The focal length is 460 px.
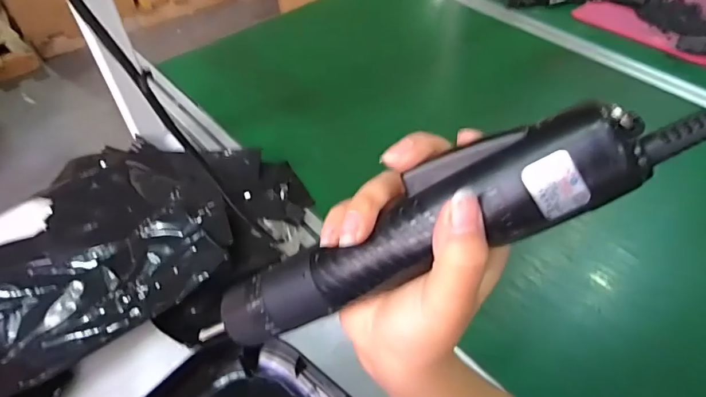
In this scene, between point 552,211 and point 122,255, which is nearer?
point 552,211

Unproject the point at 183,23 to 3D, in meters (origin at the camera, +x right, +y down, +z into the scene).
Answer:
(-0.924, -0.952, 2.497)

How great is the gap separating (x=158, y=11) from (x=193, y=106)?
214.0cm

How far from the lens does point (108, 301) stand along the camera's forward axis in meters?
0.475

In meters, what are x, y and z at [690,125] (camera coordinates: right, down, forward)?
(0.114, -0.025, 0.155)

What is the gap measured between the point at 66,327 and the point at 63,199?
0.217m

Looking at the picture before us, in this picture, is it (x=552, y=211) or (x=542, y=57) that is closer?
(x=552, y=211)

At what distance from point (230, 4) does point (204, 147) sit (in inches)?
86.15

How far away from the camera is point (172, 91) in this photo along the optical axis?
2.600ft

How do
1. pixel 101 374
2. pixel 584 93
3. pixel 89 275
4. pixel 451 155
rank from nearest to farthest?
1. pixel 451 155
2. pixel 101 374
3. pixel 89 275
4. pixel 584 93

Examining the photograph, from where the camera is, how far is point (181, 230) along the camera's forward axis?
0.529m

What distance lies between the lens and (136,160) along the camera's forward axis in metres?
0.648

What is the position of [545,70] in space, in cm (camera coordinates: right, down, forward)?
(38.6, -25.6, 92.2)

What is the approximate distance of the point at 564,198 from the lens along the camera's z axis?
6.30 inches

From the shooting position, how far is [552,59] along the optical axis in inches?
35.44

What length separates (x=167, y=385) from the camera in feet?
1.325

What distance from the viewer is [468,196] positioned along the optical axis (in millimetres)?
163

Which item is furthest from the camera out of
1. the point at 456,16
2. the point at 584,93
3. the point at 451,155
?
the point at 456,16

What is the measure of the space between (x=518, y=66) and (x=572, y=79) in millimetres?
118

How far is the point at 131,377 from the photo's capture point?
44.7cm

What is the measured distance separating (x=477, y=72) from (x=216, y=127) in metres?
0.596

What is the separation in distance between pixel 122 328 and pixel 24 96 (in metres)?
2.262

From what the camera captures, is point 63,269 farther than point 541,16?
No
